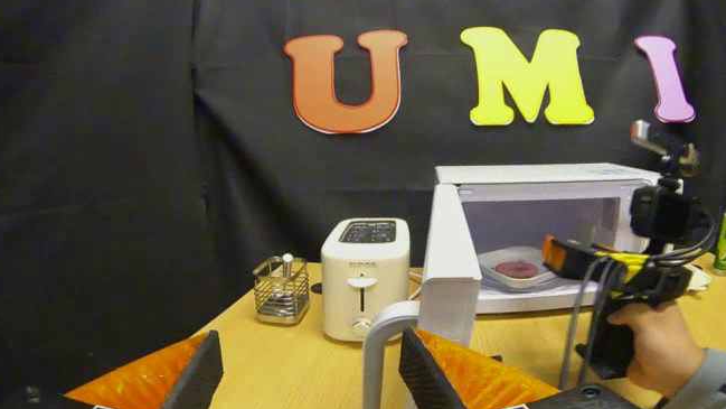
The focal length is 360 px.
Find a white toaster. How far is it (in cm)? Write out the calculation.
Pixel: (367, 243)
Edge pixels: (322, 280), (408, 280)
Apparent size = 408 − 322 = 86 px
True size ≈ 11.6 cm
Distance from the camera = focal length × true size ÷ apparent size = 360 × 11.6 ÷ 86 = 48.6 cm
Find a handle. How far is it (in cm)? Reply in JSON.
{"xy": [373, 383], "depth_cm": 20.5}
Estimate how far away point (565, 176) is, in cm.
47.8
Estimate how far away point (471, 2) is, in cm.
79.7
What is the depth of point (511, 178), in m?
0.484
